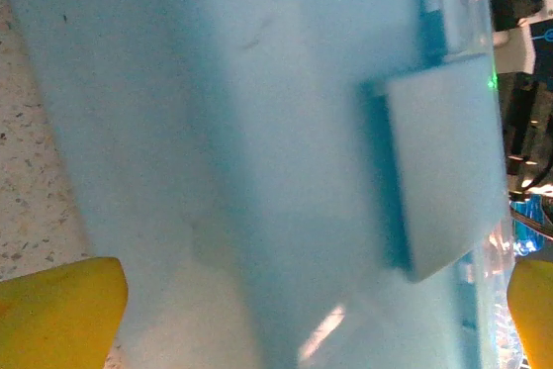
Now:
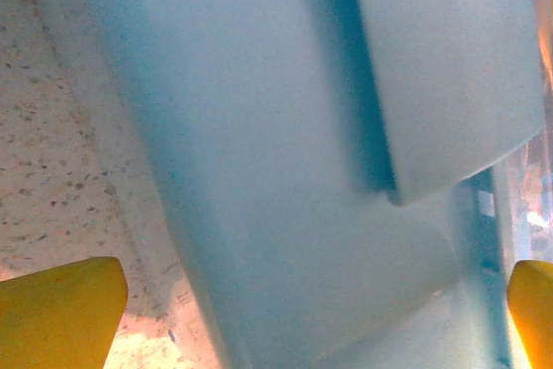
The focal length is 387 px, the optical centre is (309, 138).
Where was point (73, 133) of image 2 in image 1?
[9, 201]
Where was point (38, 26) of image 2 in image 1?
out of view
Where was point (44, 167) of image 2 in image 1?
out of view
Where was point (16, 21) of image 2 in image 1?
out of view
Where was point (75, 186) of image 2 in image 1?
[11, 258]
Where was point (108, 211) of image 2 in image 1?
hidden
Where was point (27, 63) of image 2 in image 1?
out of view
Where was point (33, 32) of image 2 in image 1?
out of view
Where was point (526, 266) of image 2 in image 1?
on the gripper
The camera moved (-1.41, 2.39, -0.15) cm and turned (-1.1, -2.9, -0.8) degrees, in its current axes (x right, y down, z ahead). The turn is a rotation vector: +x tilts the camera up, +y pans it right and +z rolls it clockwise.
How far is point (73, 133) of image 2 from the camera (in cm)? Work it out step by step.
Same point in image 1: (9, 201)
Lens distortion: small
Without the rotation = (9, 201) rotated by (1.1, 2.9, 0.8) degrees = (39, 187)
Parallax in y = 187 - 133 = 54 px
Pixels from centre = 187 - 138 = 49 px
Depth = (focal length * move down - pixels from centre * move ahead) / parallax = (387 * 2.39 - 49 * (-0.15)) / 54 = (924.93 - (-7.35)) / 54 = 932.28 / 54 = 17.3 cm
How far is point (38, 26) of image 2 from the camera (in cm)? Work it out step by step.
Same point in image 1: out of view, so can't triangulate
Depth by eye ~ 15.6 cm
